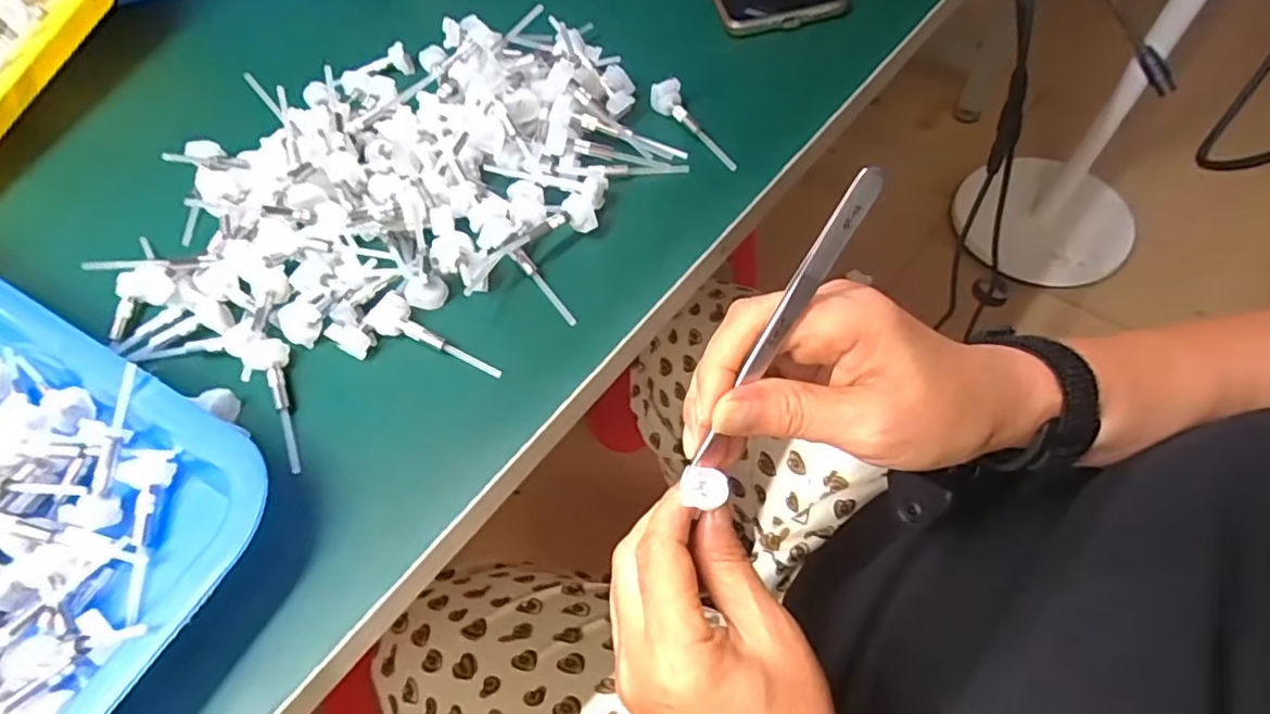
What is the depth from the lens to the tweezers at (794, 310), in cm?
23.0
